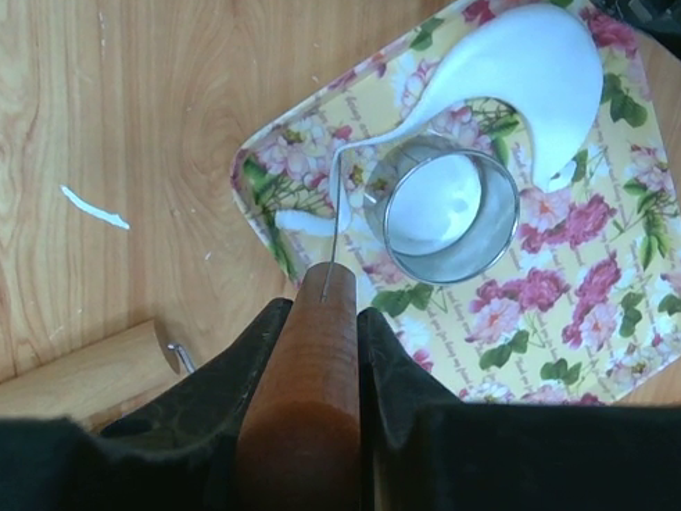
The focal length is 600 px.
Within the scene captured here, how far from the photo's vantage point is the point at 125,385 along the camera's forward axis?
0.279 meters

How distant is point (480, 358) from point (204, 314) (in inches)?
6.83

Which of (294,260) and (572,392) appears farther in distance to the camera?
(572,392)

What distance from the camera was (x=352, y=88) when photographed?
0.914ft

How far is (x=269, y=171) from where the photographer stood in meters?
0.284

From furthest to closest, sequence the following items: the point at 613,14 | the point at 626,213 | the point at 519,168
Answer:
the point at 626,213 → the point at 519,168 → the point at 613,14

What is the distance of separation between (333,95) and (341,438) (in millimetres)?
210

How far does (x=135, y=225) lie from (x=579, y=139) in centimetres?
23.5

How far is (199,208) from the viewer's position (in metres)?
0.283

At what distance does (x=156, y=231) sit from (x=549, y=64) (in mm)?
208

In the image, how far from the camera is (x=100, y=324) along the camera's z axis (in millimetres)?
292

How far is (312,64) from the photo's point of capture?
0.890 ft

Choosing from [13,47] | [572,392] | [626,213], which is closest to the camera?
[13,47]

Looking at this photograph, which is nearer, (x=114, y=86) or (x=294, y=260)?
(x=114, y=86)

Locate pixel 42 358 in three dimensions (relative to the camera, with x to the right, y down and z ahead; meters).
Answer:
(-0.145, 0.050, 0.290)

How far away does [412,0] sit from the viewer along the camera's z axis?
272 mm

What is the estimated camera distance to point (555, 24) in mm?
280

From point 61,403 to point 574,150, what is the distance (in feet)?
0.948

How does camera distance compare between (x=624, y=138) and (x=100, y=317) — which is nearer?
(x=100, y=317)

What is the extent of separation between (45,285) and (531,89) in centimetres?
25.3

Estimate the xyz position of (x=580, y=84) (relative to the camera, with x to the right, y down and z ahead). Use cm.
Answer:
(12.4, -8.9, 30.2)

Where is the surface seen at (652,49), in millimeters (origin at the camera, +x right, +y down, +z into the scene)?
(172, -114, 321)

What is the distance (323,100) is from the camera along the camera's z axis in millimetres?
271
